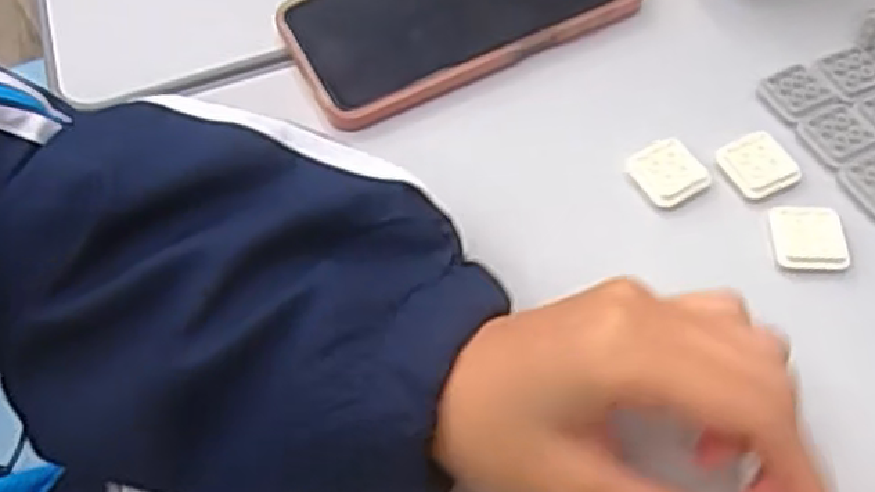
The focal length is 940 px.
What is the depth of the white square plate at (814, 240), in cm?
37.2
